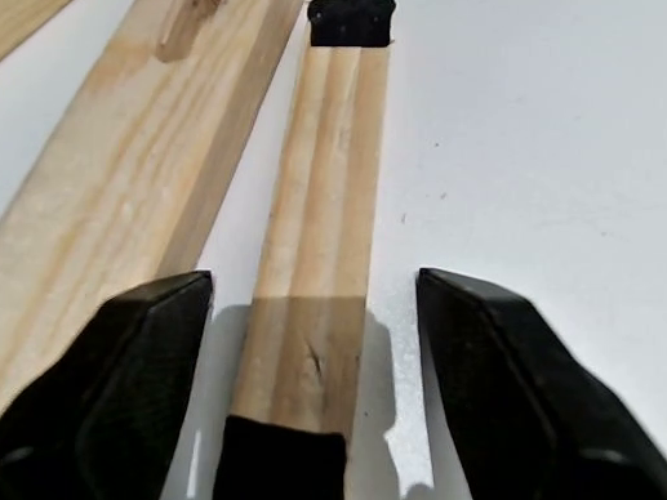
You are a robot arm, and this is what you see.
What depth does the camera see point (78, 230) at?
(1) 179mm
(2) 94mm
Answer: 2
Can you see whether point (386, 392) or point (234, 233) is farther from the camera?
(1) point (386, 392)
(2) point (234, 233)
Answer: 2
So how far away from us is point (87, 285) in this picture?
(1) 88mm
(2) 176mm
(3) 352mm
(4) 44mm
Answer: 1
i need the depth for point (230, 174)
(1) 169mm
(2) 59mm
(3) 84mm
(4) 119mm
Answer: 4
